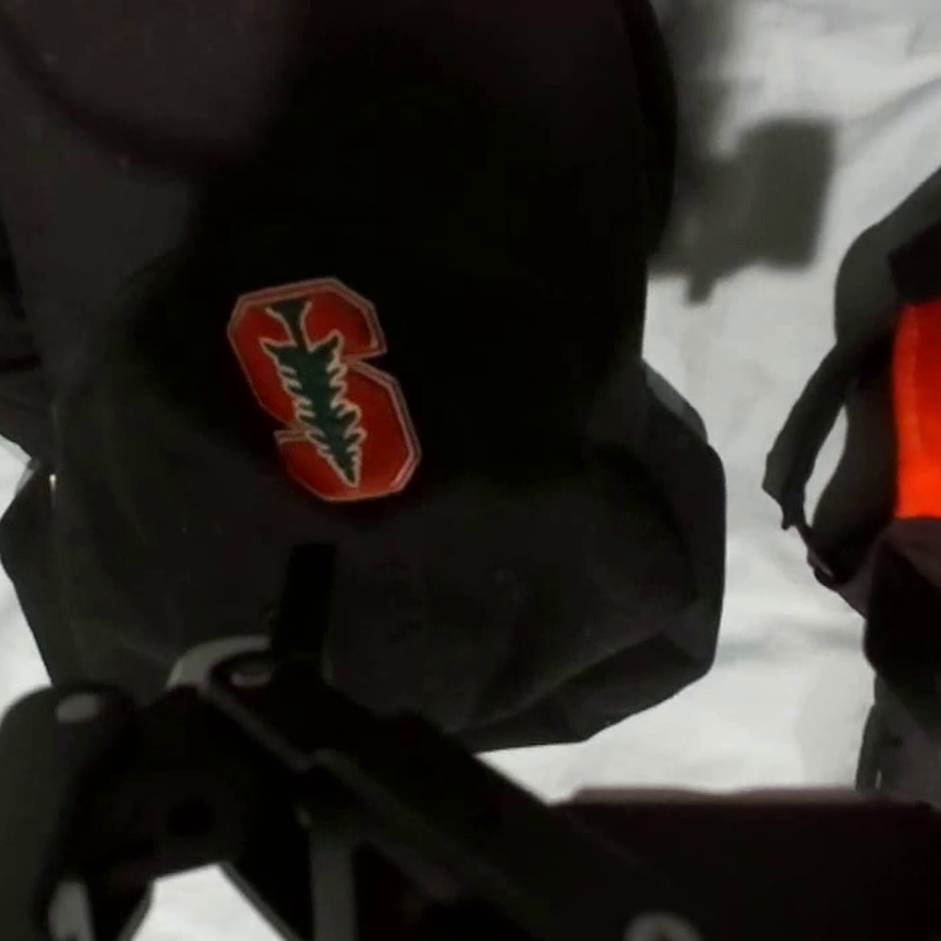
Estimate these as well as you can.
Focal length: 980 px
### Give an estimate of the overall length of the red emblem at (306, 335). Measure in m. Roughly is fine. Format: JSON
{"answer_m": 0.05}

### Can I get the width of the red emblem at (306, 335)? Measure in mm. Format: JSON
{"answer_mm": 28}

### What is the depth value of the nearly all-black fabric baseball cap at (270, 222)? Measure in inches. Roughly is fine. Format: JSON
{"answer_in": 8}

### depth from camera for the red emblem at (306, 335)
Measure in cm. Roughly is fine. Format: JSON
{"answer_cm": 21}

